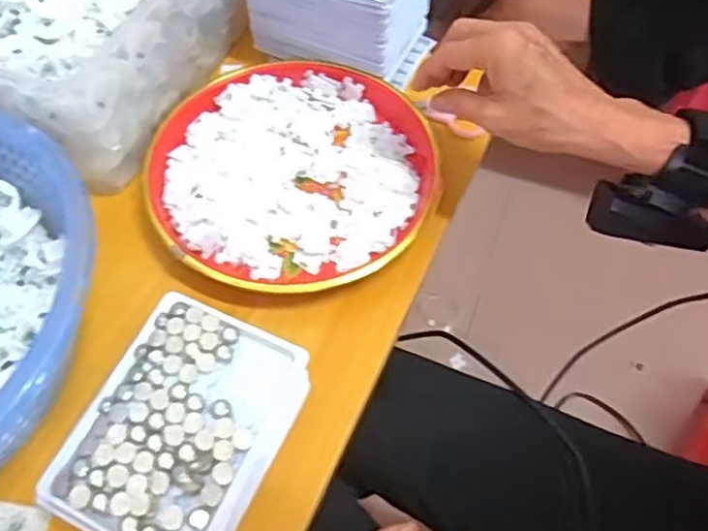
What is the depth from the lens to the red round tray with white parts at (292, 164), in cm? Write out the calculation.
Opposite edges: (142, 173), (439, 173)
Actual span parallel to the image plane ~ 23.0 cm
Span in the image = 439 - 142 = 297 px
Focal length ~ 670 px
Distance from the camera = focal length * actual span / span in the image = 670 * 23.0 / 297 = 51.9 cm
